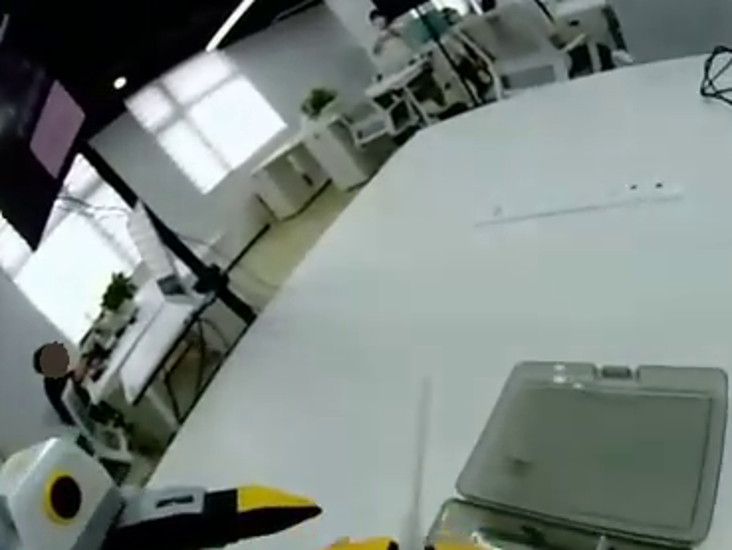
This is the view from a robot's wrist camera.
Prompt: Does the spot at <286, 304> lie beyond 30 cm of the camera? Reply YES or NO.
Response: YES.

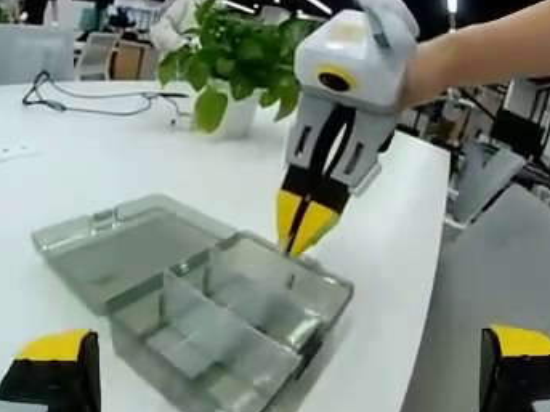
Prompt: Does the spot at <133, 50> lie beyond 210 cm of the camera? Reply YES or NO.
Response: YES.

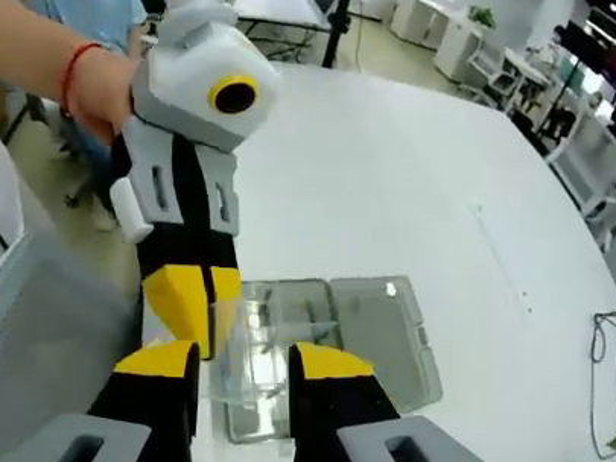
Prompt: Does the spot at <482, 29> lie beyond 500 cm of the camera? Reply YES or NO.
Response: NO.

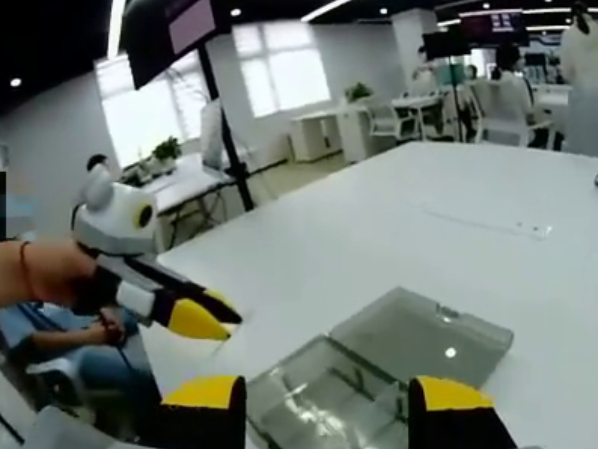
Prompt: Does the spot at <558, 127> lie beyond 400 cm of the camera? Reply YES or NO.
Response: NO.

